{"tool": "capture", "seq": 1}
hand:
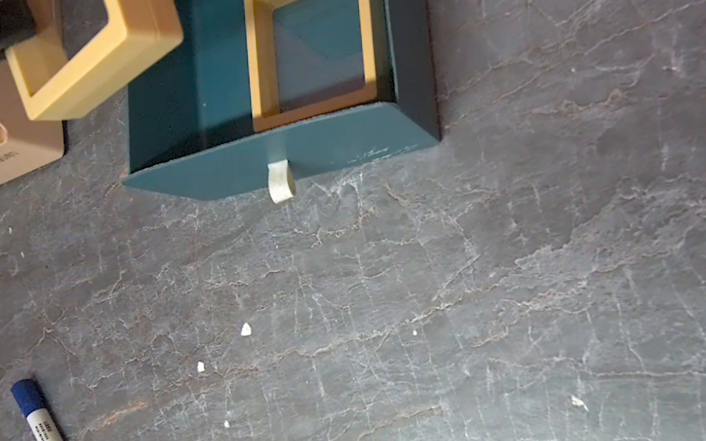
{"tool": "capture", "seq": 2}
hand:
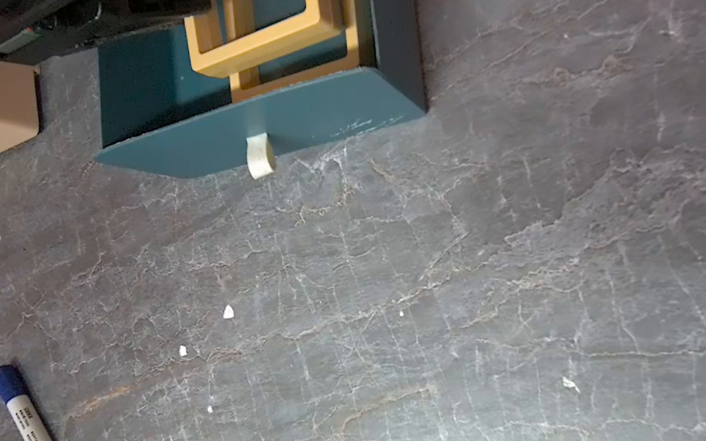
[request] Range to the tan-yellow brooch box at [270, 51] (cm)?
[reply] Roughly 28.2 centimetres
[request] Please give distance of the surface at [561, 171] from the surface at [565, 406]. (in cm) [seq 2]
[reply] Roughly 10.9 centimetres
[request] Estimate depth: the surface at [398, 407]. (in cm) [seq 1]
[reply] Roughly 28.1 centimetres
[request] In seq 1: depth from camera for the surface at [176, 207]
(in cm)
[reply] Roughly 39.4 centimetres
